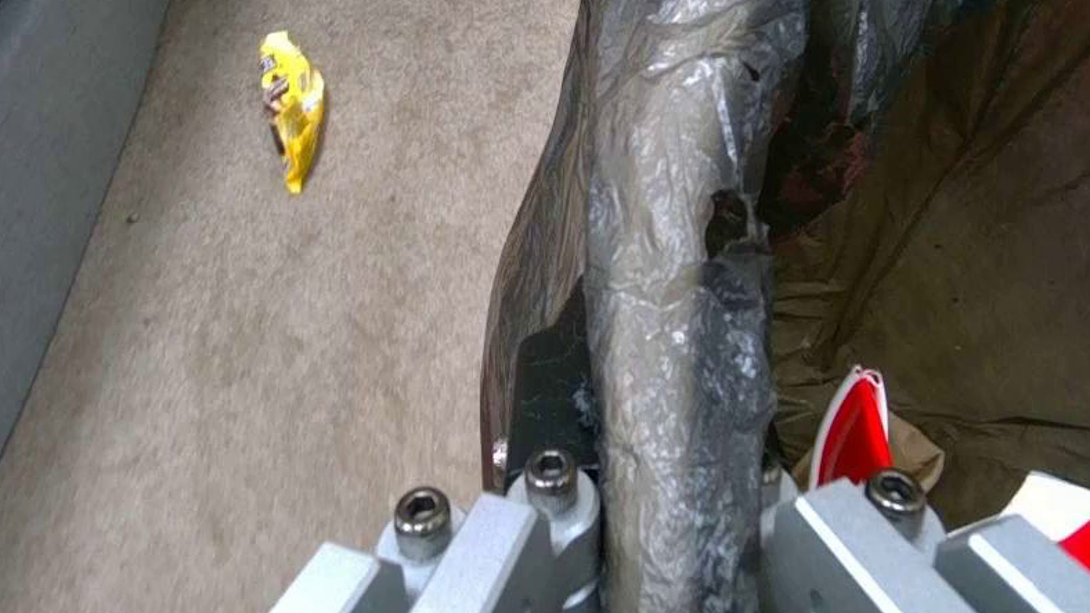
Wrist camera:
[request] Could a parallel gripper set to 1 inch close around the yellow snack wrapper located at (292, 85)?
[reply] No
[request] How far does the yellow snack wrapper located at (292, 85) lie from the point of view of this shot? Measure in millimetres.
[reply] About 811 millimetres
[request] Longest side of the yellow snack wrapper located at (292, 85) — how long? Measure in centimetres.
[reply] About 17.6 centimetres
